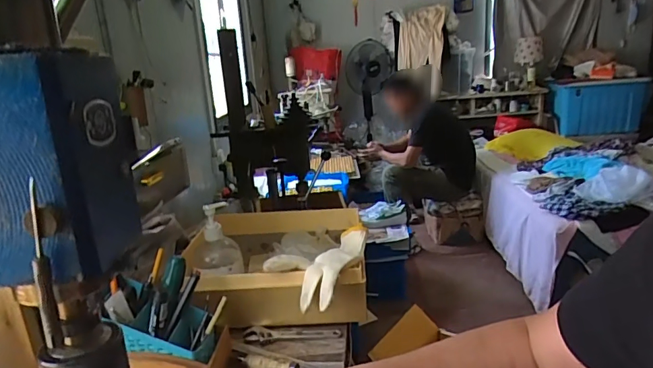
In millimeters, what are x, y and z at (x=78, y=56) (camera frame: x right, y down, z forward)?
(-111, -57, 206)

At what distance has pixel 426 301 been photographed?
2.105m

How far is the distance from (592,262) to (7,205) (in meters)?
1.973

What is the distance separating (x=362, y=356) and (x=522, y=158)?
1.842m

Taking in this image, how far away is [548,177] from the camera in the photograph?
2.236 metres

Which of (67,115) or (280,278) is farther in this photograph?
(280,278)

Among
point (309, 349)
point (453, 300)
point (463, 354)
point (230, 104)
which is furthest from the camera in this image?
point (453, 300)

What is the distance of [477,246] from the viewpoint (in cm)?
275.9

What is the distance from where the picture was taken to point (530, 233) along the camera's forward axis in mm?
2058

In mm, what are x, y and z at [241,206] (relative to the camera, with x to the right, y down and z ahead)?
(-329, 88, 1769)

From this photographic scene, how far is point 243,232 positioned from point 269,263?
313mm

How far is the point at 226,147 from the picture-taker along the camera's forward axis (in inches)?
86.53

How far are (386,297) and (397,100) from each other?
129.1 cm

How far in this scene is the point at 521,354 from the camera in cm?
40.2

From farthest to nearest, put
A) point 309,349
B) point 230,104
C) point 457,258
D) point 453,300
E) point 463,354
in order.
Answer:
point 457,258, point 453,300, point 230,104, point 309,349, point 463,354

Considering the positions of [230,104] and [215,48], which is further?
[215,48]

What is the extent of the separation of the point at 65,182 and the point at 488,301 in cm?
214.7

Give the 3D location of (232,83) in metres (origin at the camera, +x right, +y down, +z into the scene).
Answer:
(-0.361, -0.384, 1.744)

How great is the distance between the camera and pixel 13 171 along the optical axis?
195 mm

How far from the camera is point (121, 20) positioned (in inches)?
52.44

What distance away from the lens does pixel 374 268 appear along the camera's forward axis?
6.891 feet

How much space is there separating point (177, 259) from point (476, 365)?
1.351ft

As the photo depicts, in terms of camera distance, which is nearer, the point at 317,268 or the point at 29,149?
the point at 29,149
